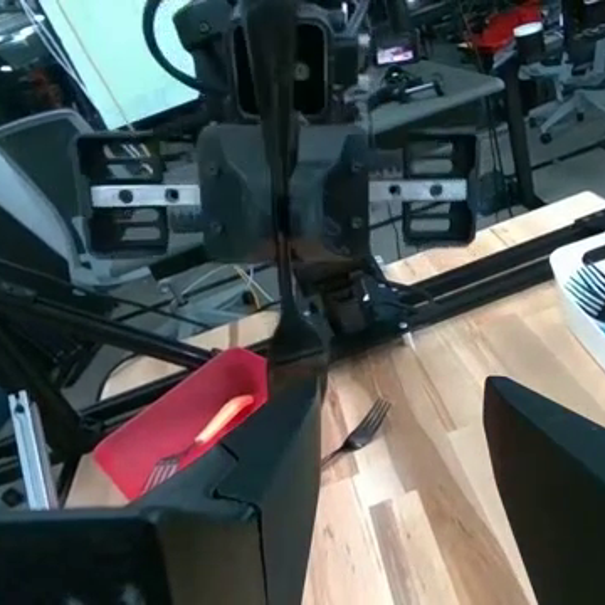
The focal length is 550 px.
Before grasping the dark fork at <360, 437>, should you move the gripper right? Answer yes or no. No.
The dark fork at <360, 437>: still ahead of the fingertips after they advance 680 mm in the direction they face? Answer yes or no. No.
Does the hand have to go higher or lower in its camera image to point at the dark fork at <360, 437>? Down.
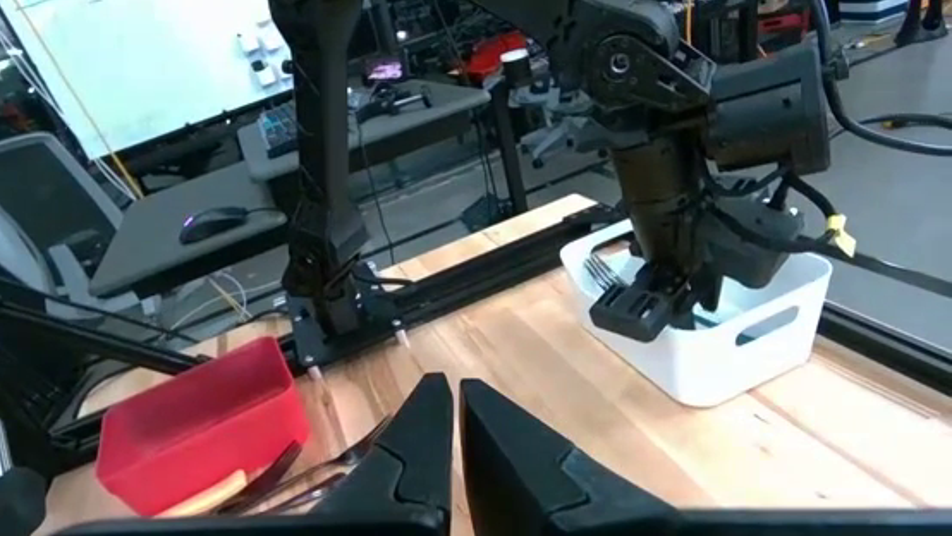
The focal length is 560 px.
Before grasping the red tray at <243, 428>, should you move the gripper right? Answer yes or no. No.
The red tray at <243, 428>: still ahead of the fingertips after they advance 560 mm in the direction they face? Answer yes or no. No.
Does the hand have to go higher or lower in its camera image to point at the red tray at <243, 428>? Down.
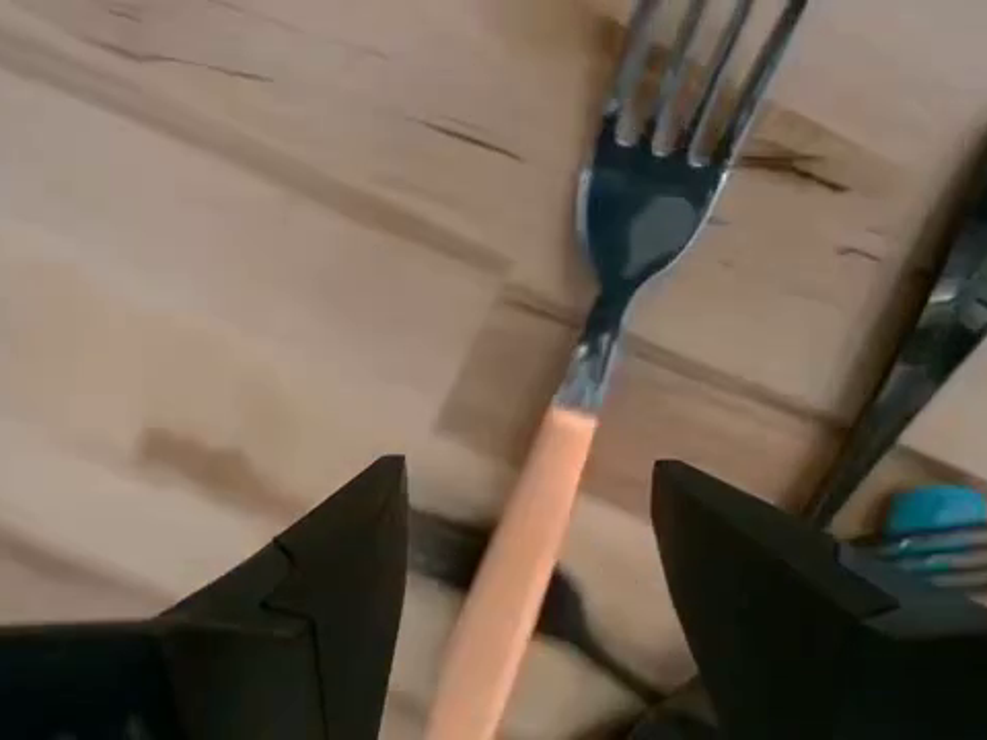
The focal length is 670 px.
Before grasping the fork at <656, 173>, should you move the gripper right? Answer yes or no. Yes.
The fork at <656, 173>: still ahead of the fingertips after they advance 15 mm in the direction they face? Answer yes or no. Yes.
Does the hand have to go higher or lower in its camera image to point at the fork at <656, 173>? Up.
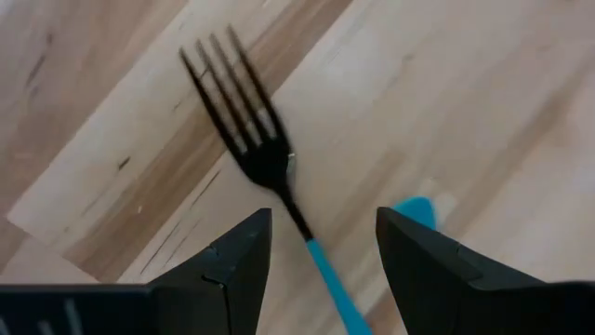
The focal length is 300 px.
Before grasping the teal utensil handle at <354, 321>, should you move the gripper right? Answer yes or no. Yes.
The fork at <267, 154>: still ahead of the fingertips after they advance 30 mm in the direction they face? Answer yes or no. No.
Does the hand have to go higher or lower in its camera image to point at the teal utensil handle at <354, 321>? Down.
